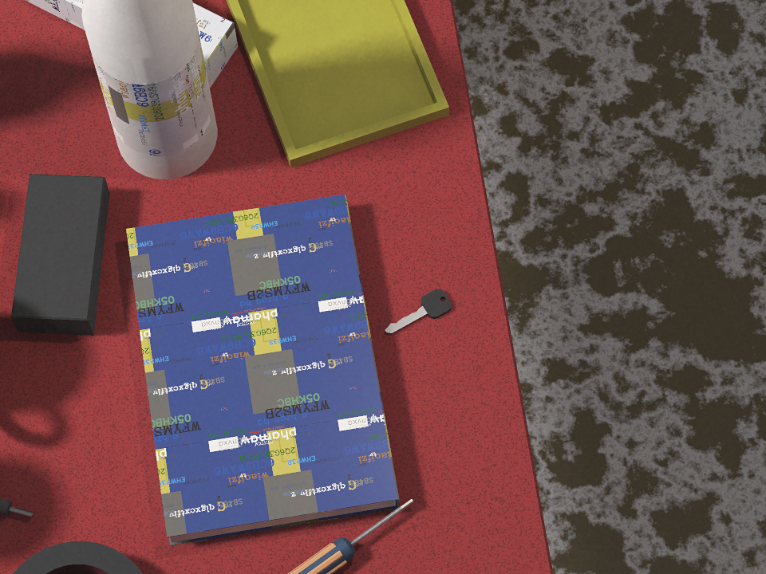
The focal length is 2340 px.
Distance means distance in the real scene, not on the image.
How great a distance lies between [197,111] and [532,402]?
0.994 metres

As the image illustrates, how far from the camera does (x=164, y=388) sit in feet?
5.445

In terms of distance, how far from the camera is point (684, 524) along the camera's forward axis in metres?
2.535

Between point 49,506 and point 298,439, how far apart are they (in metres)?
0.182

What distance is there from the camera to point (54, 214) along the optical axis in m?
1.706

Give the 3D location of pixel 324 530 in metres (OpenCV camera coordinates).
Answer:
(-0.041, 0.171, 1.638)

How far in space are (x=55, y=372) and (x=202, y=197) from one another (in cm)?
17.2

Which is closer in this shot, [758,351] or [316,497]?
[316,497]

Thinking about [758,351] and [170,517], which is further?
[758,351]

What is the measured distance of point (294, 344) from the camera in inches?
65.78

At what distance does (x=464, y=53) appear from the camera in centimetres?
277.1

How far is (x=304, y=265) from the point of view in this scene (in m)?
1.695

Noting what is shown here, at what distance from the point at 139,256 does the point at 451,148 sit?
24.8 cm

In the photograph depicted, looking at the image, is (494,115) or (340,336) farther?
(494,115)

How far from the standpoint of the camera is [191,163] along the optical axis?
1737 mm

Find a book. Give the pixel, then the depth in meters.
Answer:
(260, 371), 1.663 meters

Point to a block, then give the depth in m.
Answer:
[61, 254], 1.693 m

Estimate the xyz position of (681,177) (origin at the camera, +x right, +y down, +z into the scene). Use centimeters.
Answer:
(34.5, -12.7, 270.0)

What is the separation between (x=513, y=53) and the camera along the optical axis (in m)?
2.769
